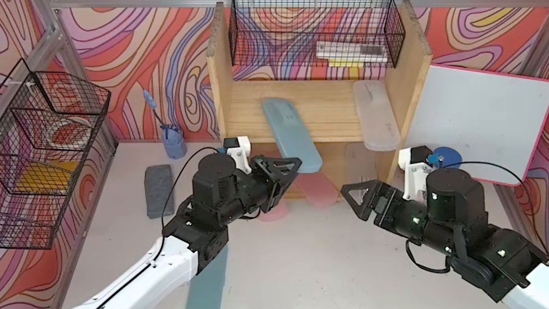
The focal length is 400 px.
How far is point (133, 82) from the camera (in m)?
1.10
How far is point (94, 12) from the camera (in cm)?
95.0
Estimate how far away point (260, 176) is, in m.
0.68
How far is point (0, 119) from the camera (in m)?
0.74
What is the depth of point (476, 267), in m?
0.50
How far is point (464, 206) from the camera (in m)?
0.50
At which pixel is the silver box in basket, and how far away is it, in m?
(338, 52), 0.833 m
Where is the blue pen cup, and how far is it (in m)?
(174, 137), 1.127 m
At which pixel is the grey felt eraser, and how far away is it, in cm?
(158, 177), 110.5 cm
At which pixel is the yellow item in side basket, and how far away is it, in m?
(54, 176), 0.726 m
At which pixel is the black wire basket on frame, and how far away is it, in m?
(9, 184), 0.750 m
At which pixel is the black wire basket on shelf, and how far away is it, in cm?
(316, 20), 98.2 cm
